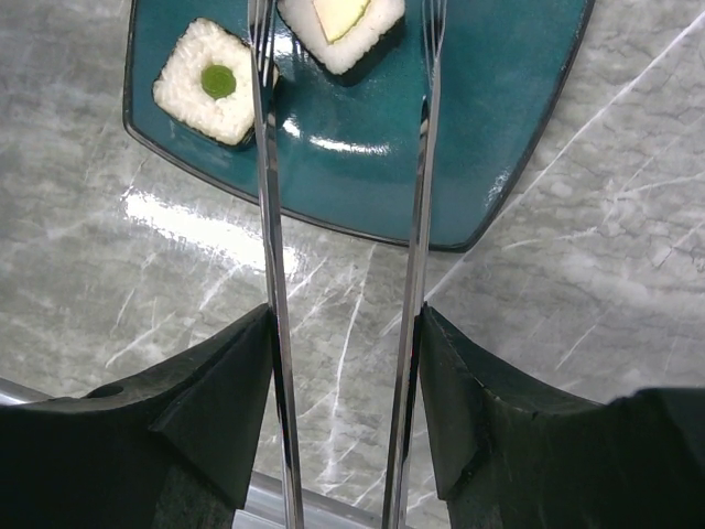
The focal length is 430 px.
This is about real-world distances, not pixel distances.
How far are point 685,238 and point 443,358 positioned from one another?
18.3 centimetres

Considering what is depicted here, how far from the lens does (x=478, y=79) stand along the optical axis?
19.0 centimetres

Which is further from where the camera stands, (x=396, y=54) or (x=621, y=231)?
(x=621, y=231)

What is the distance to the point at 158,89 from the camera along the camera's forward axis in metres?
0.172

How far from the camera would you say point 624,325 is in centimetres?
22.2

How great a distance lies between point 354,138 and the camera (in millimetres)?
197

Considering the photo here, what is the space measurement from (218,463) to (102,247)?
0.583 feet

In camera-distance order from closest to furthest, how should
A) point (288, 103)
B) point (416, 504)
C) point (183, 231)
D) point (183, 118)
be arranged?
point (183, 118), point (288, 103), point (183, 231), point (416, 504)

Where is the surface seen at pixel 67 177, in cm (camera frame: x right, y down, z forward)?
(-15.2, -4.4, 22.1)

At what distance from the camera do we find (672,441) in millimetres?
31

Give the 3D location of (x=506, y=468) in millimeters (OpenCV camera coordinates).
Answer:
(19, 28, 58)

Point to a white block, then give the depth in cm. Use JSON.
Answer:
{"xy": [336, 22], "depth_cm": 17.0}

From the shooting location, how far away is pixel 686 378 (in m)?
0.225

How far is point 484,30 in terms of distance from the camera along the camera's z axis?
0.612 ft

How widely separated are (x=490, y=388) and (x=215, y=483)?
0.061m

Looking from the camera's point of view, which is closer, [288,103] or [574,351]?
[288,103]

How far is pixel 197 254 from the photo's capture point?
0.740ft

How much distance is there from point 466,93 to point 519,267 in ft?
0.291
